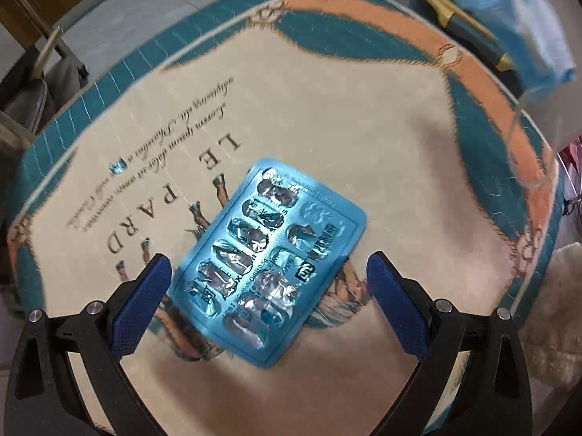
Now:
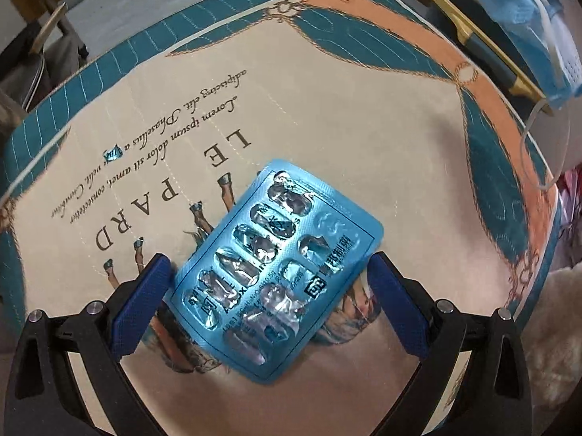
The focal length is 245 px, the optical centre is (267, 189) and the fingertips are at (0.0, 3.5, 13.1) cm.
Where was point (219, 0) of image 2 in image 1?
[204, 14]
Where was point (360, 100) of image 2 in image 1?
[342, 94]
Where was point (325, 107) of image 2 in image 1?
[309, 104]
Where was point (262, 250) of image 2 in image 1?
[255, 240]
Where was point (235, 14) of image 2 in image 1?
[220, 26]
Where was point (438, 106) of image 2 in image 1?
[422, 92]
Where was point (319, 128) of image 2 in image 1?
[303, 125]
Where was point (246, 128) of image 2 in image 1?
[236, 132]
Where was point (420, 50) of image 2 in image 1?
[401, 39]
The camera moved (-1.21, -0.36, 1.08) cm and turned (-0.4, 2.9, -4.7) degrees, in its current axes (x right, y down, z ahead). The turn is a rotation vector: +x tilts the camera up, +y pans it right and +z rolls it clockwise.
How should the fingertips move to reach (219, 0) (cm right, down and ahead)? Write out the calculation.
In image 1: (204, 14)
Lens distortion: too large to triangulate
Depth ≈ 18.0 cm
Right of the camera ≈ -4.6 cm
Down from the camera ≈ -18.1 cm
Offset = (right, down, depth) - fingertips = (-4.6, -18.1, 18.0) - (0.0, 3.5, 13.1) = (-4.6, -21.6, 4.9) cm
Between the fingers? no
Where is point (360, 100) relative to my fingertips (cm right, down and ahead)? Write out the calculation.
In image 1: (342, 94)
Lens distortion: too large to triangulate
Depth ≈ 14.2 cm
Right of the camera ≈ 6.0 cm
Down from the camera ≈ -5.8 cm
Offset = (right, down, depth) - fingertips = (6.0, -5.8, 14.2) - (0.0, 3.5, 13.1) = (6.0, -9.3, 1.1) cm
Between the fingers? no
